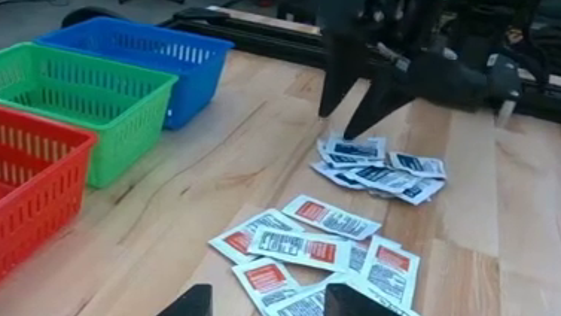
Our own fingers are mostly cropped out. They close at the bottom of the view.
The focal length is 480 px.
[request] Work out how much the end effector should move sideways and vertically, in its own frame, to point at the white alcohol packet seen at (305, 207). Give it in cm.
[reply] Shift 4.5 centimeters right and 5.3 centimeters down.
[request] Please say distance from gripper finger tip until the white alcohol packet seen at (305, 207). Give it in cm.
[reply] Estimated at 24.7 centimeters.
